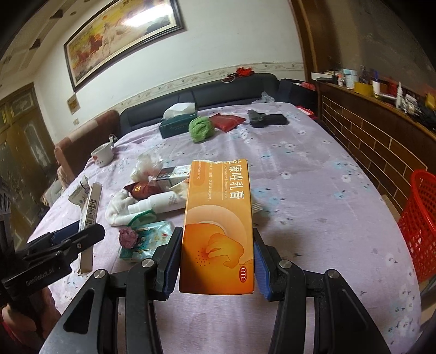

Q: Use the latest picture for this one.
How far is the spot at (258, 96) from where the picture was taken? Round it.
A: Close to 131 centimeters.
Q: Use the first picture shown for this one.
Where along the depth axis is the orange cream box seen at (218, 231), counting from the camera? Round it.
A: Somewhere near 10 centimeters.
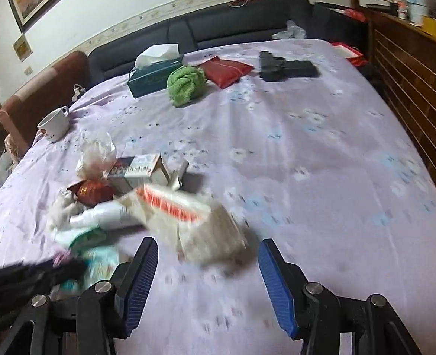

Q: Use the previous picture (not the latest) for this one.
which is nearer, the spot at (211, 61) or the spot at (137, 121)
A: The closer one is the spot at (211, 61).
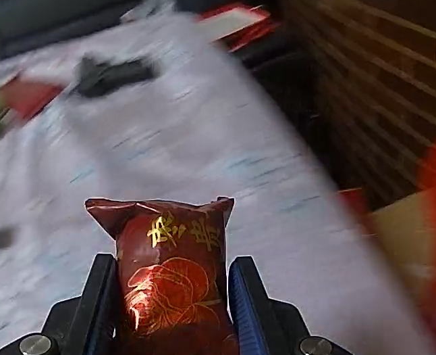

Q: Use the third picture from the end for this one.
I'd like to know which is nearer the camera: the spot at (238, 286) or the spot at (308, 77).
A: Closer: the spot at (238, 286)
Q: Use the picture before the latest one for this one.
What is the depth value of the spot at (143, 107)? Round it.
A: 46 centimeters.
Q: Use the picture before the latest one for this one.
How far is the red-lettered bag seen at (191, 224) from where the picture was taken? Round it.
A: Close to 17 centimeters.
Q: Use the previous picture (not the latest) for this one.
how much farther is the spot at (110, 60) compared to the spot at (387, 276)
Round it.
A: The spot at (110, 60) is farther by 136 centimeters.
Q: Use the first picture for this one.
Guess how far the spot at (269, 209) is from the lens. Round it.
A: Close to 22 centimeters.
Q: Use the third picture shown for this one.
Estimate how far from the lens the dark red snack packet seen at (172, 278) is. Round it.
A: About 10 centimeters from the camera.
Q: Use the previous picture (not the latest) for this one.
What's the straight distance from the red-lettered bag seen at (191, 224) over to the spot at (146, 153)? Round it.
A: I'd say 20 centimeters.
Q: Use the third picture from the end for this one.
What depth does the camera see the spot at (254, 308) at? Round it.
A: Roughly 13 centimeters.
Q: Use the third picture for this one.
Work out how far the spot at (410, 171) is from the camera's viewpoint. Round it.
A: About 80 centimeters.
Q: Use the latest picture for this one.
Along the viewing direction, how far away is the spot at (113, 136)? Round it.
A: It's about 43 centimeters away.
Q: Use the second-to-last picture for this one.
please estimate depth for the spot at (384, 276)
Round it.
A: It's 14 centimeters away.
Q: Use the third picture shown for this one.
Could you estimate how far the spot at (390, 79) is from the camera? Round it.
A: It's roughly 76 centimeters from the lens.
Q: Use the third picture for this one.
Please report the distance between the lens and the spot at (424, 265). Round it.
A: 39 centimeters or so.
